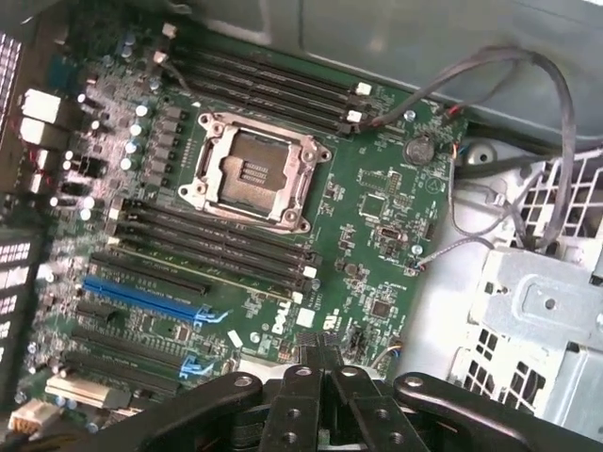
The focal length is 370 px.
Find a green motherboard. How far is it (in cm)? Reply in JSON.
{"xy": [143, 254], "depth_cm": 28.6}
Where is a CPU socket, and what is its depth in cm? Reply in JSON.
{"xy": [256, 165], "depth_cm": 28.1}
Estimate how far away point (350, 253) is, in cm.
28.6
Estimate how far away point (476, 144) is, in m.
0.295
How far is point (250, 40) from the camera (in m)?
0.277
